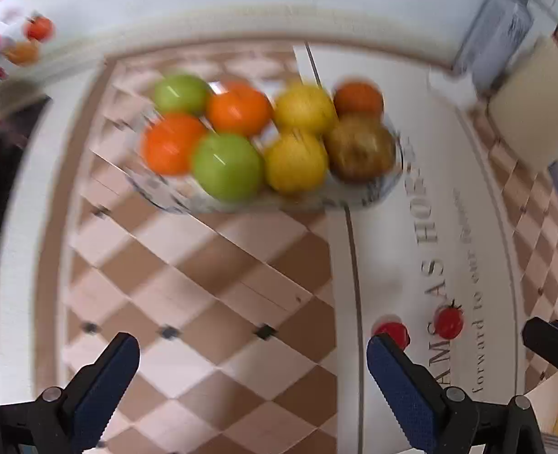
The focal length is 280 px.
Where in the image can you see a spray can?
(496, 35)

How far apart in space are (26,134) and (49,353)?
328 mm

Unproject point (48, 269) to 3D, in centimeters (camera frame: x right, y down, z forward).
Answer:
(-24.2, 3.9, 21.9)

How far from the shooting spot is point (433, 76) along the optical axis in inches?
14.86

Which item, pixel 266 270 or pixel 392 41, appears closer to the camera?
pixel 266 270

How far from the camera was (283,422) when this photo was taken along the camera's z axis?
0.196m

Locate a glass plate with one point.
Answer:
(380,192)

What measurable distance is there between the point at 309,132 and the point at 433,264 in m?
0.181

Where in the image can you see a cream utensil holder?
(544, 94)

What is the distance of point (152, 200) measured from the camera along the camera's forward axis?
0.228 metres

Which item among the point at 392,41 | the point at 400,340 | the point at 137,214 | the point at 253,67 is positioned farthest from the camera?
the point at 392,41

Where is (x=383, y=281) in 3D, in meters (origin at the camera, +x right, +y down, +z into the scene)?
(0.099, 0.049, 0.247)

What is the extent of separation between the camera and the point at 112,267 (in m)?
0.228

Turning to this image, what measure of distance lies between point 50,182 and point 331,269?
1.105 feet

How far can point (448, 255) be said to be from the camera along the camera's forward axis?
0.865ft

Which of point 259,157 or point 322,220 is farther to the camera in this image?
point 322,220

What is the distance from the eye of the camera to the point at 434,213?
27.9 cm

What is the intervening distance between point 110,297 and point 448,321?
0.319 metres

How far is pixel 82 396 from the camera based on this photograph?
53 millimetres

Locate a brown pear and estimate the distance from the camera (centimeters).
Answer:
(360, 149), 21.6 centimeters

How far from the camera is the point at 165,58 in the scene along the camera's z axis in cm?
33.6
